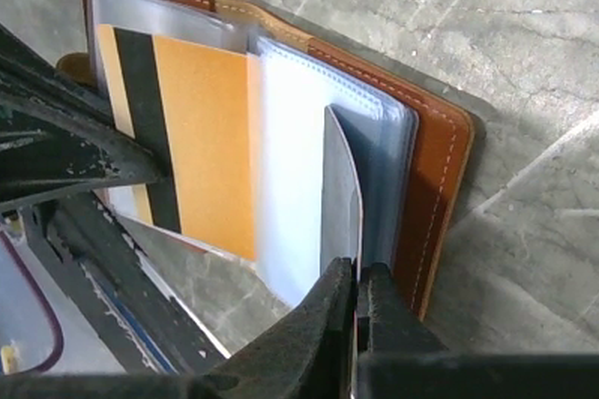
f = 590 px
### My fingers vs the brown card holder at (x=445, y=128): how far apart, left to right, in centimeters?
1.8 cm right, approximately.

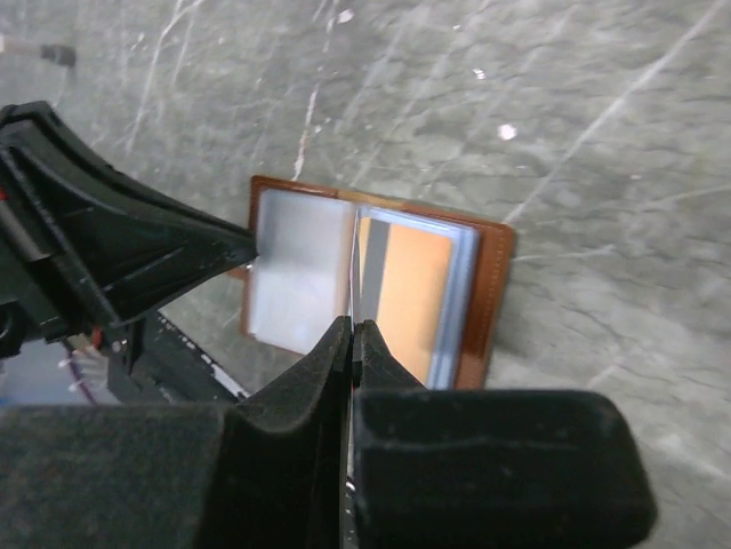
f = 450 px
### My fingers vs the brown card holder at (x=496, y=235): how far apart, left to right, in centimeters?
5.9 cm right, approximately.

